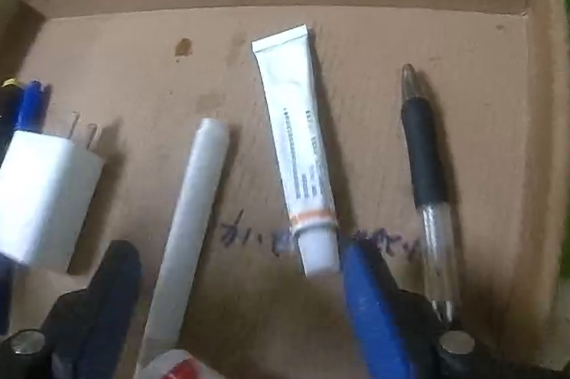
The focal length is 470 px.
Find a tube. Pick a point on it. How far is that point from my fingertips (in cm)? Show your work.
Where the fingertips would meet: pixel (240, 264), depth ~ 12.9 cm
Tube: pixel (281, 56), depth ~ 19.0 cm
Ahead = object depth - fingertip depth = 19.0 - 12.9 = 6.1 cm
Right of the fingertips ~ 1.7 cm
Down from the fingertips ~ -6.8 cm
Straight-line distance = sqrt(ahead**2 + right**2 + down**2) = sqrt(6.1**2 + 1.7**2 + (-6.8)**2) = 9.3 cm
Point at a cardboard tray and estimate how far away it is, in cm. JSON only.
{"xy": [141, 42], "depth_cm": 23.7}
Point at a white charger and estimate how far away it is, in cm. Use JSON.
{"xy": [48, 176], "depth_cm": 18.6}
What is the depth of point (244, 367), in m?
0.148
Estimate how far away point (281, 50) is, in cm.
19.2
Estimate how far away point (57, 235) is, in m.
0.186
